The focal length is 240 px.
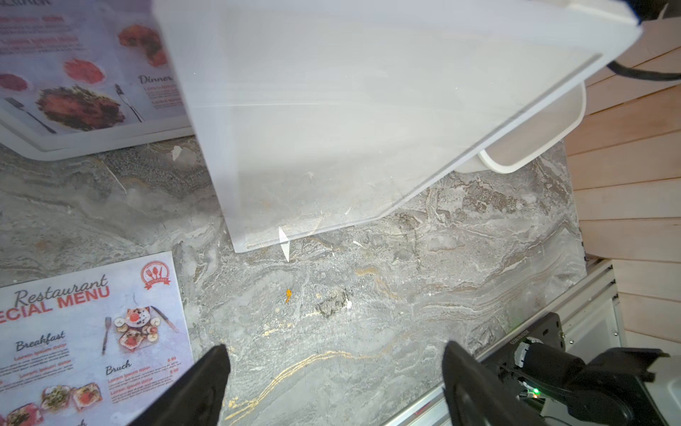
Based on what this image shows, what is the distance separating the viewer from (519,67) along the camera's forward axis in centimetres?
8.6

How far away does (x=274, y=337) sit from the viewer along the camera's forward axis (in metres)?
0.240

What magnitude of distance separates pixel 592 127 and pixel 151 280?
29.01 inches

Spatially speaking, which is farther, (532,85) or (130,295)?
(130,295)

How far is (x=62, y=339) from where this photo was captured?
0.183 meters

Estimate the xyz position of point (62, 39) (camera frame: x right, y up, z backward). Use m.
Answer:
(-0.137, 0.085, -0.120)

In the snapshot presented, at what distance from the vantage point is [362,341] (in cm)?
27.6

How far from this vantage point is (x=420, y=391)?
304 mm

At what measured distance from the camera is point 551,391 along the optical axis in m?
0.317

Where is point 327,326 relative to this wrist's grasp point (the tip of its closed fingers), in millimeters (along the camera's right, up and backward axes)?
(-8, -60, -166)

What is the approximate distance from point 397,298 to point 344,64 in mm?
277

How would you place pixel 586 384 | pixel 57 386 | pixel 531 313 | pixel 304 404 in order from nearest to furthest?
pixel 57 386 < pixel 304 404 < pixel 586 384 < pixel 531 313

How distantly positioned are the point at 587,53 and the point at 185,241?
274 millimetres

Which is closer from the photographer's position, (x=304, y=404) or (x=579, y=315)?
(x=304, y=404)

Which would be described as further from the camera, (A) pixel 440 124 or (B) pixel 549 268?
(B) pixel 549 268

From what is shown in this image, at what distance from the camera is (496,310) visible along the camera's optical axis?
0.360 meters

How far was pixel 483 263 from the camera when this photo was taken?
35.2 centimetres

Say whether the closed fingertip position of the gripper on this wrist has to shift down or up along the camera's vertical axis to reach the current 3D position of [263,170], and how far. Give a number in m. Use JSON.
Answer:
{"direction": "up", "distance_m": 0.069}

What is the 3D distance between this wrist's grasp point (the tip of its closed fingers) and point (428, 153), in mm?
111

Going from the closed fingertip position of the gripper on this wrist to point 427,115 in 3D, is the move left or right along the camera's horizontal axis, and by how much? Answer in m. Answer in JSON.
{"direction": "right", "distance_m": 0.039}

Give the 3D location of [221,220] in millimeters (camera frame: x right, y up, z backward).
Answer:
(-107, -3, -227)

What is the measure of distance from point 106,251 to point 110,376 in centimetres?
9.5

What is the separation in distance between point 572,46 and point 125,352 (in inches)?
12.75

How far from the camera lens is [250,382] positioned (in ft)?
0.757

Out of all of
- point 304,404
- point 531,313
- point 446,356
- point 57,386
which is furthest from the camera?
point 531,313

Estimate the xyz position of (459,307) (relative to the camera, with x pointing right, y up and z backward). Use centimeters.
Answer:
(17.3, -11.7, -33.2)

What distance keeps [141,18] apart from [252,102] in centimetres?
12.7
